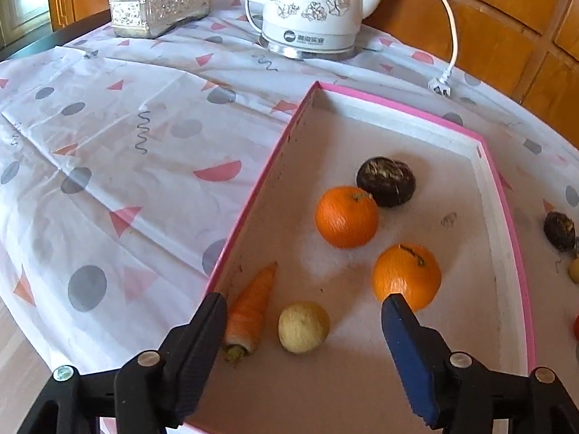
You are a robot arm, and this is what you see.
From the dark round fruit at column 386, row 181 to the cloth at column 105, row 168 it is 8.9 inches.
The image puts the white kettle at a depth of 13.4 inches.
The depth of the pale yellow fruit at column 303, row 328 is 5.6 inches.
The pale yellow fruit at column 303, row 328 is roughly 1.0 inches across.
